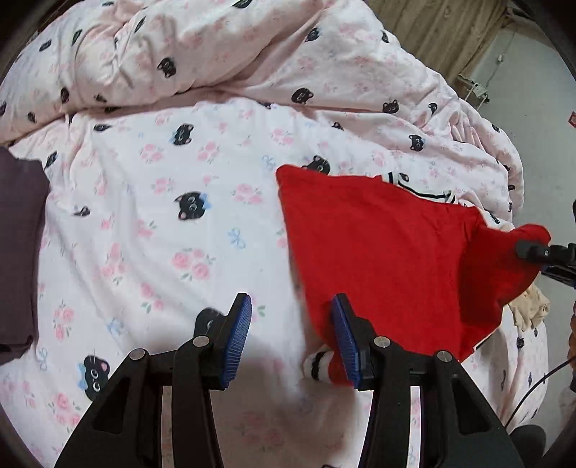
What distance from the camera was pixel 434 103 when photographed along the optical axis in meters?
0.30

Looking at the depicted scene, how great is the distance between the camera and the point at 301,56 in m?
0.23

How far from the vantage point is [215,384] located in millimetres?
62

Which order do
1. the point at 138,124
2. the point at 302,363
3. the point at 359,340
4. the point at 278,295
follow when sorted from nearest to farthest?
the point at 359,340, the point at 302,363, the point at 278,295, the point at 138,124

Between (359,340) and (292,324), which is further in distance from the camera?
(292,324)

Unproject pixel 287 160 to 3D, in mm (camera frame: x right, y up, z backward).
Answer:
(-1, 93, -232)

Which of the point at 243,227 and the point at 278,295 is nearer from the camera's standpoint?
the point at 278,295

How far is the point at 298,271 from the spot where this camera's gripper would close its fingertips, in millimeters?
31

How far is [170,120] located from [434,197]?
37.4 centimetres

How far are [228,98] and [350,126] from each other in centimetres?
19.9

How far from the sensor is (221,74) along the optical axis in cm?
24.9

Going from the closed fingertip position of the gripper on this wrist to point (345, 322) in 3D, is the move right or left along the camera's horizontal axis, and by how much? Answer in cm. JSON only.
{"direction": "right", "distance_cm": 2.6}

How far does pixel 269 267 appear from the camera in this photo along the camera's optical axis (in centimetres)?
16.5

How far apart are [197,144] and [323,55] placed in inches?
8.71

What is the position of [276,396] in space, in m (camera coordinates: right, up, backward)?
(-0.007, -0.091, -0.111)

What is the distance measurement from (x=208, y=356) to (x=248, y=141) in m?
0.23

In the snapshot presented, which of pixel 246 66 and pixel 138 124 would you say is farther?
pixel 246 66

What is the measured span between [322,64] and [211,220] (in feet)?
0.89

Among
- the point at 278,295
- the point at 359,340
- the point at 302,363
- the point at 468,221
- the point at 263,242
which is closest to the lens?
the point at 359,340

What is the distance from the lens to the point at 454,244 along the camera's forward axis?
229 mm

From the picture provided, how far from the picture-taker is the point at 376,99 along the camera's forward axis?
26.6cm

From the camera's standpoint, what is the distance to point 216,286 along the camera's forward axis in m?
0.14

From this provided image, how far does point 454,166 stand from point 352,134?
0.20 metres

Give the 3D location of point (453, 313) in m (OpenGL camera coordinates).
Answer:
(0.165, -0.069, -0.170)

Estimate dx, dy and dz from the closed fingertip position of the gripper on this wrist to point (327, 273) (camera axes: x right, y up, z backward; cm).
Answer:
(2.9, 1.4, -3.1)

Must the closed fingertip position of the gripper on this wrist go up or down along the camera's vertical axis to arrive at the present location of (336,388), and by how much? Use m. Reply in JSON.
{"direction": "down", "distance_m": 0.060}

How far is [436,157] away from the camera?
11.69 inches
